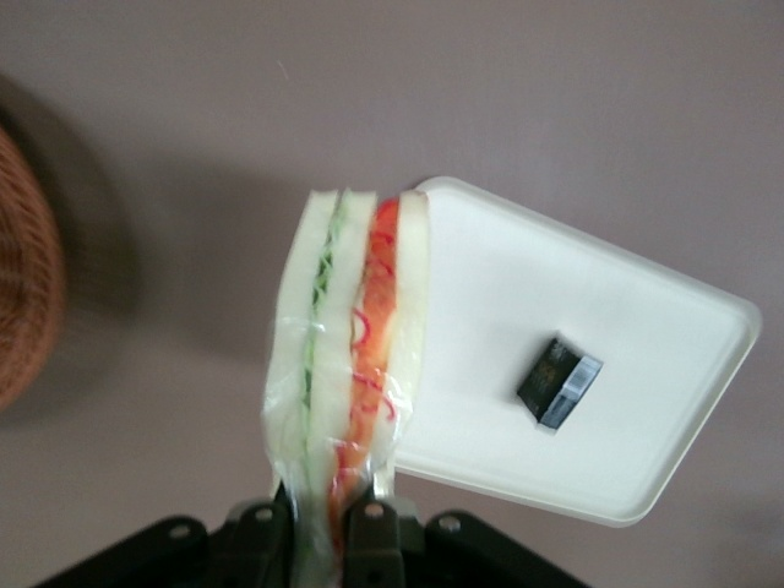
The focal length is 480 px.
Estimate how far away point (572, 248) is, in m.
0.430
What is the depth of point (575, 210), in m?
0.421
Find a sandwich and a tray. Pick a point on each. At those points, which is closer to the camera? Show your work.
Sandwich: pixel (350, 355), depth: about 13.3 cm
Tray: pixel (489, 294), depth: about 43.2 cm
Compare the depths: 13.3 < 43.2
Answer: sandwich
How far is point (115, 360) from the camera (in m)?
0.404
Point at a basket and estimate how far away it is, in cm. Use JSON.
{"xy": [23, 271], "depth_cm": 34.8}
